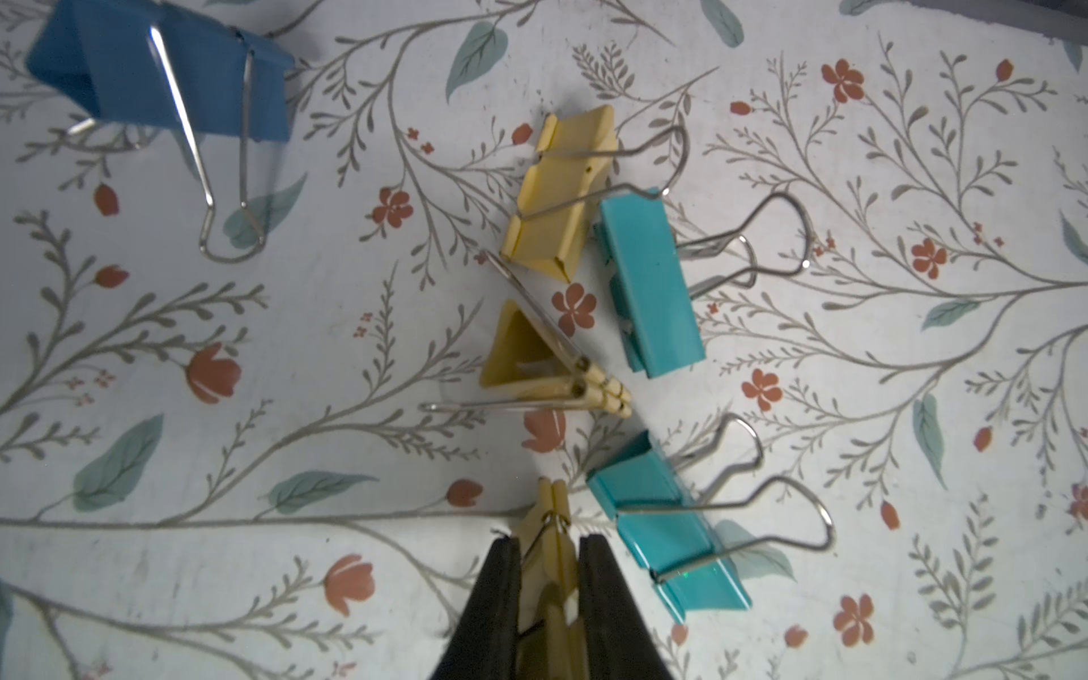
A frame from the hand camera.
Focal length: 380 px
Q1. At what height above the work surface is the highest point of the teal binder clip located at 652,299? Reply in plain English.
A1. It reaches 2.7 cm.

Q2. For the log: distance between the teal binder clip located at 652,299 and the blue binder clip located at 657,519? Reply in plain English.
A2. I get 6.3 cm.

